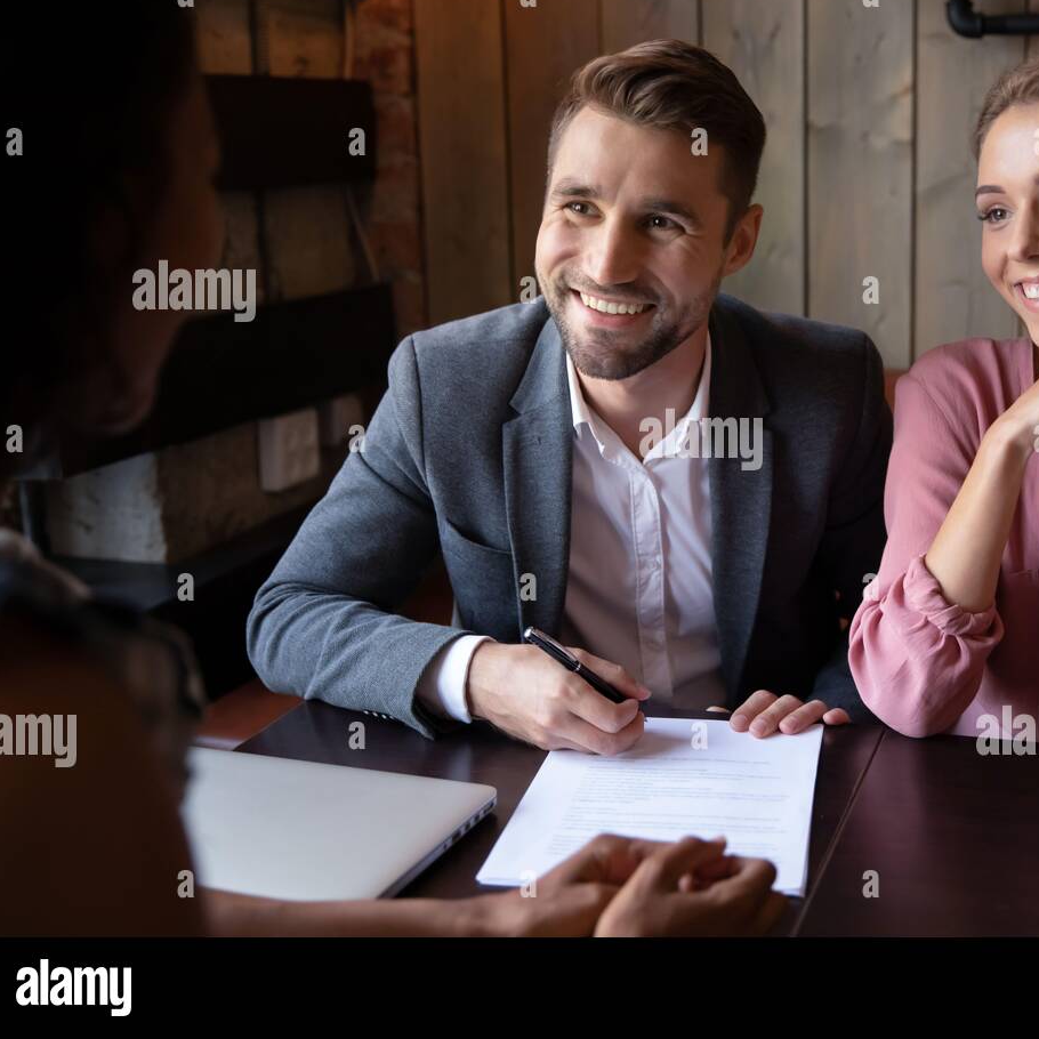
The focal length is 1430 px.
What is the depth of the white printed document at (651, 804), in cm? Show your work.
Opposite edges: (483, 862), (808, 871)
Real span: about 25.6 cm
Span in the image = sqrt((808 - 483)^2 + (871 - 862)^2) = 325 px
Depth = focal length * real span / span in the image = 1430 * 25.6 / 325 = 112.6 cm
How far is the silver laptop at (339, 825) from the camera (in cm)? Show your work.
Opposite edges: (188, 768), (494, 809)
Real span: about 22.9 cm
Span in the image = sqrt((494 - 188)^2 + (809 - 768)^2) = 309 px
Depth = focal length * real span / span in the image = 1430 * 22.9 / 309 = 106.0 cm
